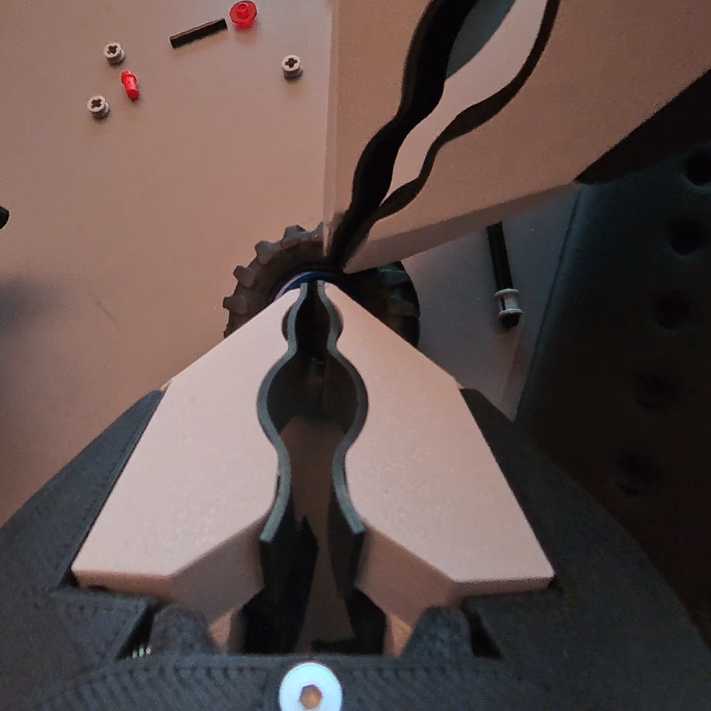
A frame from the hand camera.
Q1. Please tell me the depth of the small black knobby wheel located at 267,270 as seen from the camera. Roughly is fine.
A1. As far as I can tell, the small black knobby wheel located at 267,270 is 143 mm from the camera.

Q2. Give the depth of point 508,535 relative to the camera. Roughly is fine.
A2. The range from the camera to point 508,535 is 71 mm.

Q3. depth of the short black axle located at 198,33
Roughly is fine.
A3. The z-distance from the camera to the short black axle located at 198,33 is 194 mm.

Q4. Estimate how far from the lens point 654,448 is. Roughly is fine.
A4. The distance from the camera to point 654,448 comes out to 128 mm.

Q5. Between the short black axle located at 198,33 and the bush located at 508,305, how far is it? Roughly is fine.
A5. distance from the bush located at 508,305 to the short black axle located at 198,33 is roughly 163 mm

